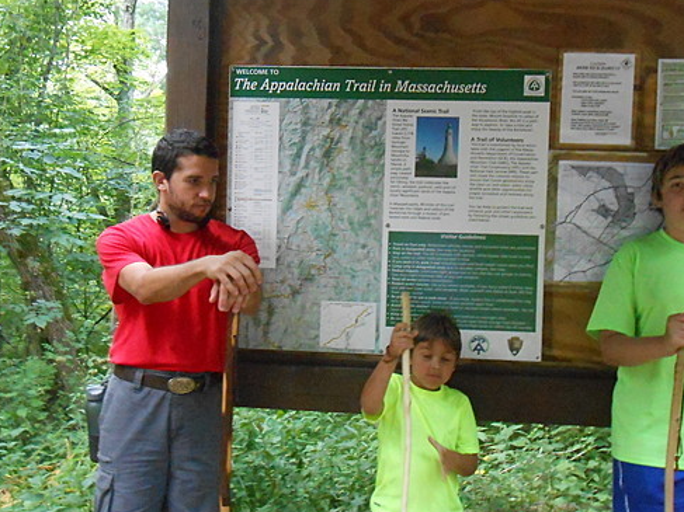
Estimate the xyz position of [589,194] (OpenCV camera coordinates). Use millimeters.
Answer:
(1001, -250, 2989)

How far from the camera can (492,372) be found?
306cm

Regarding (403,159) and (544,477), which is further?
(544,477)

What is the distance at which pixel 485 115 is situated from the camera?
300cm

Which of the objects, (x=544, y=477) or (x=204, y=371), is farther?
(x=544, y=477)

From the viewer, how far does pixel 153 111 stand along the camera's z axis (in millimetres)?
11352

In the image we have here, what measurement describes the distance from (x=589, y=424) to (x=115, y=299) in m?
1.97

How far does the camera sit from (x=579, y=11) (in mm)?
2957

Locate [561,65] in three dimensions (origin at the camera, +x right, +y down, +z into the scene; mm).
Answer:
(882, -770, 2969)

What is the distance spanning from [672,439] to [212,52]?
2.30 m

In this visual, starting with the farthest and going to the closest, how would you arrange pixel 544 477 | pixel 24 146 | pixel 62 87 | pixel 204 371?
pixel 62 87, pixel 24 146, pixel 544 477, pixel 204 371

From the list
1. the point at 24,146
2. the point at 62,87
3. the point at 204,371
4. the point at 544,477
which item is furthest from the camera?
the point at 62,87

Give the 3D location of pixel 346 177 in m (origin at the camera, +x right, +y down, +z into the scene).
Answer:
(0.02, -0.33, 3.09)

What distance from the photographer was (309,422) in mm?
5498

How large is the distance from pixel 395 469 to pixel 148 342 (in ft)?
3.60

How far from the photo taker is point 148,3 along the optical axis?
2427 centimetres

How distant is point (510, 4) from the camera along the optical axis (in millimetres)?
2973

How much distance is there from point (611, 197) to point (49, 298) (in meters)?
5.78

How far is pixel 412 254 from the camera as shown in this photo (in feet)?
10.0

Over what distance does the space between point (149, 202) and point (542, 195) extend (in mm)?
6882

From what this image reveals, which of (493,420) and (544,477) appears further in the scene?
(544,477)

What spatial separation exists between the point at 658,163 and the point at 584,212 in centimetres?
33

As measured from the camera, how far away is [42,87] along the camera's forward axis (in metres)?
8.67
